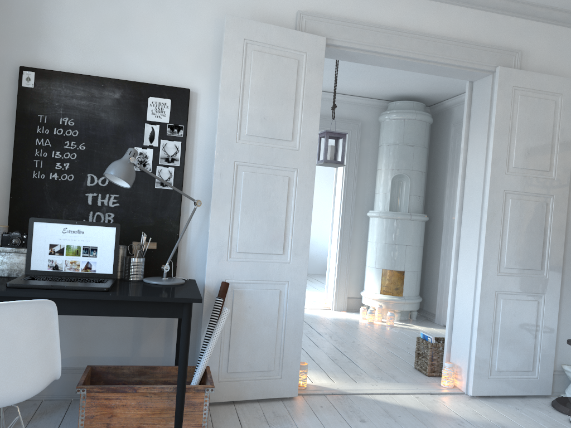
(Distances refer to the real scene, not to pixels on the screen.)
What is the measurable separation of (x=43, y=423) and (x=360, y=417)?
177 centimetres

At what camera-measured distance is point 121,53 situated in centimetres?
296

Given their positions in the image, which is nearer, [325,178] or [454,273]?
[454,273]

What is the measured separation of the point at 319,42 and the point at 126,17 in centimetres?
119

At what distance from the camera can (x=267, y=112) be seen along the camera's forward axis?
120 inches

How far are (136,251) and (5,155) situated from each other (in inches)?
36.9

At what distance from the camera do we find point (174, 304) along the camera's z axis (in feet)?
7.77

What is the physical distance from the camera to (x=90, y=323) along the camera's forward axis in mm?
2969

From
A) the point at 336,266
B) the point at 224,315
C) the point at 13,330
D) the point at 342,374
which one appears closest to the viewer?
the point at 13,330

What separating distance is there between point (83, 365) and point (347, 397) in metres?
1.70

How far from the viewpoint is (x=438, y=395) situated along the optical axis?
3.50 m

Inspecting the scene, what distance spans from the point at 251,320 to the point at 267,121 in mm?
1234

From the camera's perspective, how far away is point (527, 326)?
3.58 meters

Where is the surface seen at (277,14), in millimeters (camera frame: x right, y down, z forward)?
(-52, -1341, 3173)

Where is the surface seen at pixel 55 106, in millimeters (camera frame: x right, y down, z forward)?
(-1320, -668, 2837)

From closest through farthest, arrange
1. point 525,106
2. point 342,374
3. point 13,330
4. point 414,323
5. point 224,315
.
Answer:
point 13,330 < point 224,315 < point 525,106 < point 342,374 < point 414,323

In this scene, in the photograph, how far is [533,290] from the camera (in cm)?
358

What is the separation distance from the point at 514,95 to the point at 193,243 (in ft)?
8.09

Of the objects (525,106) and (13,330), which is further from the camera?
(525,106)

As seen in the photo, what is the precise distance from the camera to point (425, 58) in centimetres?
339

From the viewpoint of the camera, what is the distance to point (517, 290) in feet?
11.6

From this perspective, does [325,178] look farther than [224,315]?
Yes

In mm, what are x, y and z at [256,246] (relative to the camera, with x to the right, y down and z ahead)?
(-177, 142, 3056)
